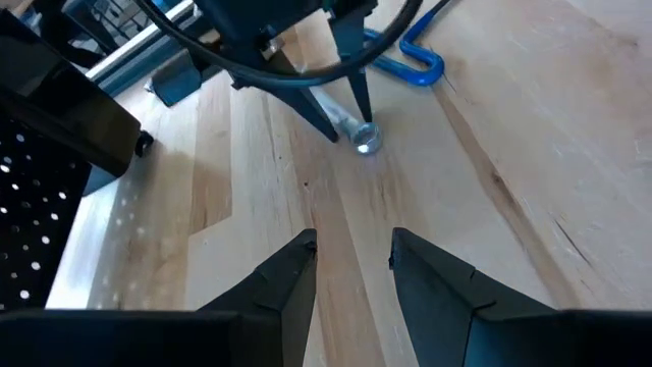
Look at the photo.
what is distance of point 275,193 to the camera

24 centimetres

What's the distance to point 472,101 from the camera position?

20 centimetres

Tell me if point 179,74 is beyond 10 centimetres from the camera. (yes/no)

Yes

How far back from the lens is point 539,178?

16 centimetres

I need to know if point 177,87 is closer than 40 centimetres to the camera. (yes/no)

Yes

